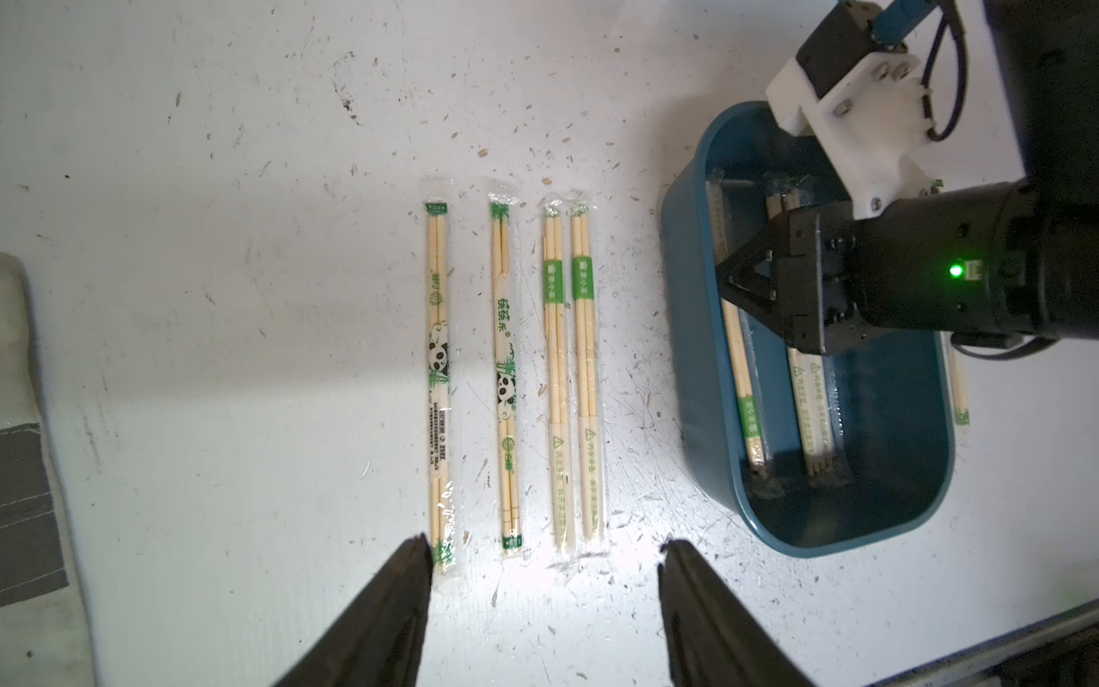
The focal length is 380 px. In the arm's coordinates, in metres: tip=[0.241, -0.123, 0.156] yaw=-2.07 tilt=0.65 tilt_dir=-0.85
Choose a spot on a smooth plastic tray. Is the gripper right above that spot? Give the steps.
Smooth plastic tray: at (890, 375)
Where the gripper would land: (489, 463)
Gap right in the picture: about 0.274 m
Gap up in the picture: about 0.050 m
Picture right, in the arm's axes = (cos(yaw), sin(yaw)) = (cos(-2.07), sin(-2.07)) = (-0.479, -0.878)
Picture up, in the arm's axes = (-sin(yaw), cos(yaw)) = (0.878, -0.479)
Move = gap right * picture right + gap up * picture up = 0.274 * (-0.479, -0.878) + 0.050 * (0.878, -0.479) = (-0.087, -0.265) m
Target = tip + move = (0.241, -0.123) + (-0.087, -0.265) = (0.154, -0.388) m
Length of the move = sqrt((-0.087)^2 + (-0.265)^2) = 0.279 m
Lined up (within 0.02 m)? 0.279 >= 0.02, so no
